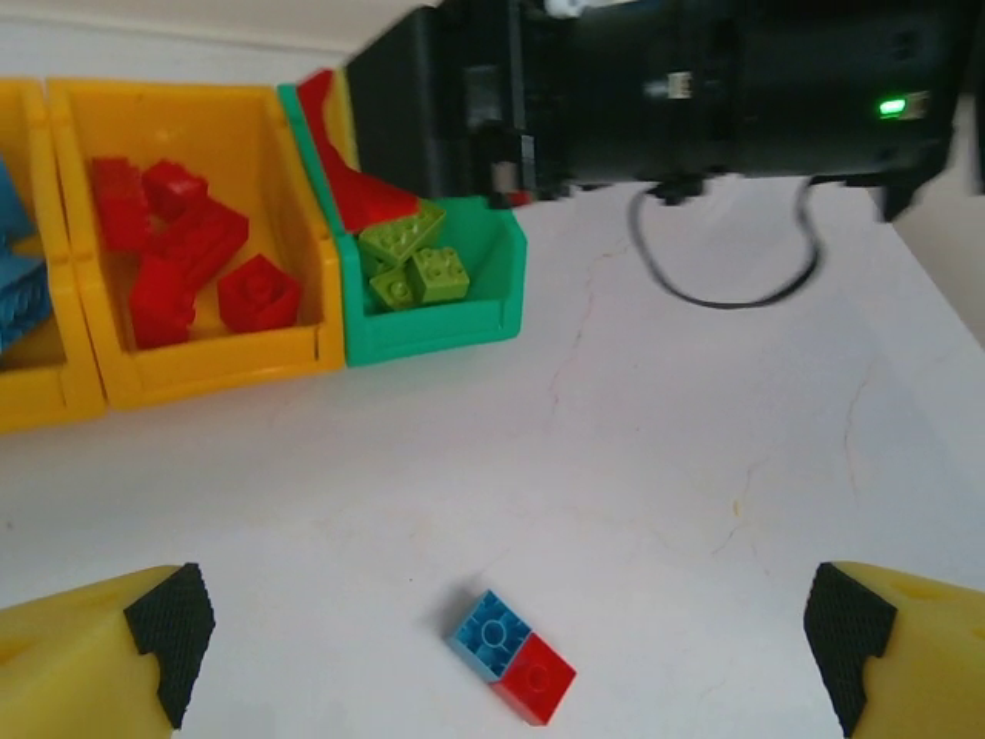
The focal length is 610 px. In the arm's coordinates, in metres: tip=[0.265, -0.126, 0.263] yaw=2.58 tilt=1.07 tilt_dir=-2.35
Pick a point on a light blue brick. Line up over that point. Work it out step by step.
Light blue brick: pixel (490, 635)
Spot straight below the gripper: (318, 706)
Error right in the image ≈ 0.082 m
Error up in the image ≈ 0.034 m
Image right, in the arm's axes = (cos(yaw), sin(yaw)) = (cos(2.58), sin(2.58)) = (-0.846, 0.533)
Image up, in the arm's axes = (-sin(yaw), cos(yaw)) = (-0.533, -0.846)
Move = error right × image right + error up × image up = 0.082 × (-0.846, 0.533) + 0.034 × (-0.533, -0.846) = (-0.087, 0.015) m
New position = tip + move = (0.265, -0.126) + (-0.087, 0.015) = (0.178, -0.111) m
Distance to move = √((-0.087)² + 0.015²) = 0.088 m
Already lined up (within 0.02 m)? 0.088 ≥ 0.02, so no
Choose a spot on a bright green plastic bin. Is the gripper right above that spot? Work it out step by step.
Bright green plastic bin: pixel (487, 237)
Spot straight below the gripper: (318, 706)
Error right in the image ≈ 0.063 m
Error up in the image ≈ 0.272 m
Image right, in the arm's axes = (cos(yaw), sin(yaw)) = (cos(2.58), sin(2.58)) = (-0.846, 0.533)
Image up, in the arm's axes = (-sin(yaw), cos(yaw)) = (-0.533, -0.846)
Move = error right × image right + error up × image up = 0.063 × (-0.846, 0.533) + 0.272 × (-0.533, -0.846) = (-0.198, -0.197) m
New position = tip + move = (0.265, -0.126) + (-0.198, -0.197) = (0.067, -0.323) m
Distance to move = √((-0.198)² + (-0.197)²) = 0.279 m
Lined up (within 0.02 m)? 0.279 ≥ 0.02, so no
